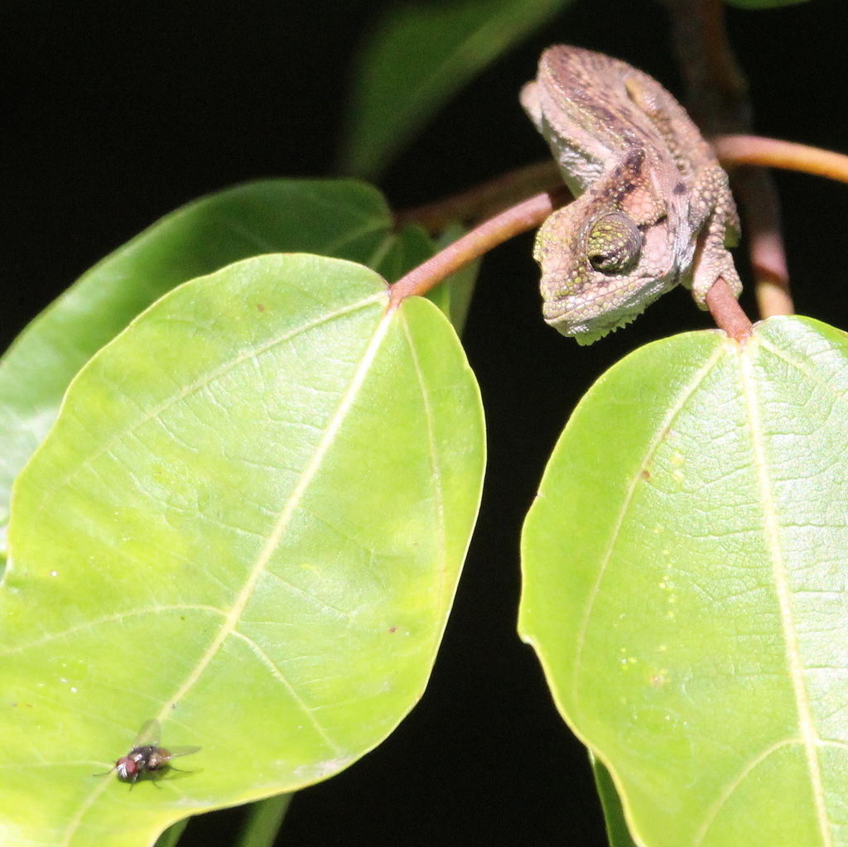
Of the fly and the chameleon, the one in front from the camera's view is the fly.
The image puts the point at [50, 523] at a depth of 0.15 m.
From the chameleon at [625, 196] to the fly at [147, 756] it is 0.09 m.
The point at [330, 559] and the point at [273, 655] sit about 0.01 m from each other.
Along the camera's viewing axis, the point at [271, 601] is 0.15 m out.
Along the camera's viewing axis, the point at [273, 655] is 0.15 m out.
